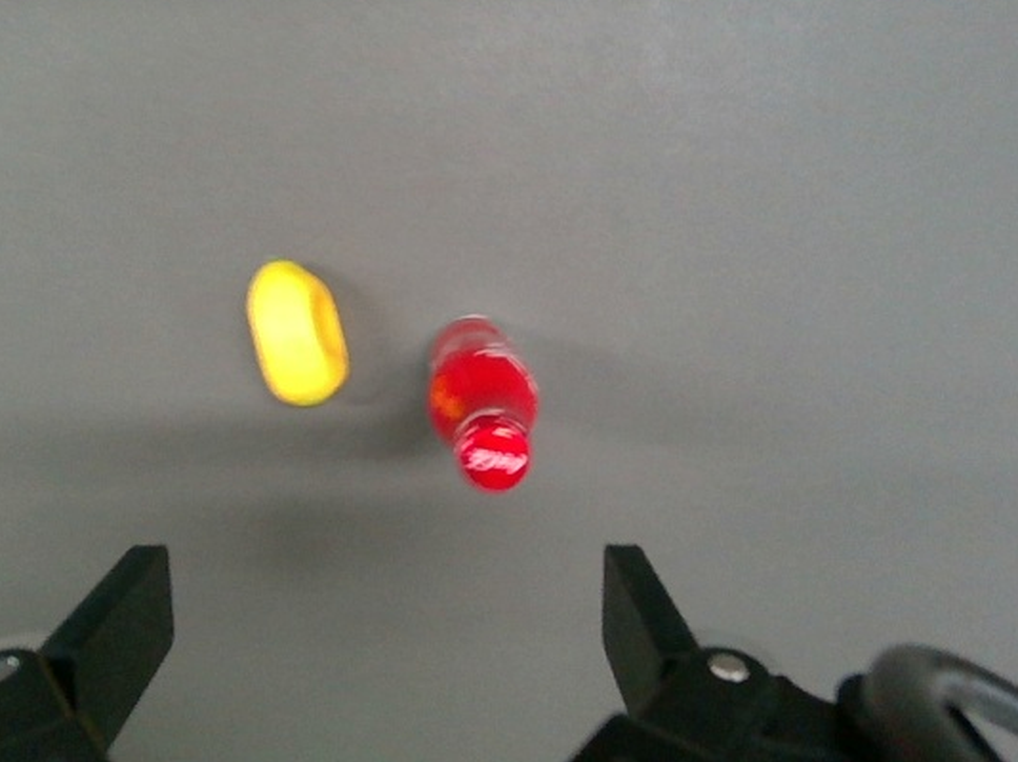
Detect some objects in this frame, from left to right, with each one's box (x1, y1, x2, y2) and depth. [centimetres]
- yellow oval object: [246, 261, 349, 406]; 39.4 cm
- red bottle: [429, 316, 538, 491]; 29.6 cm

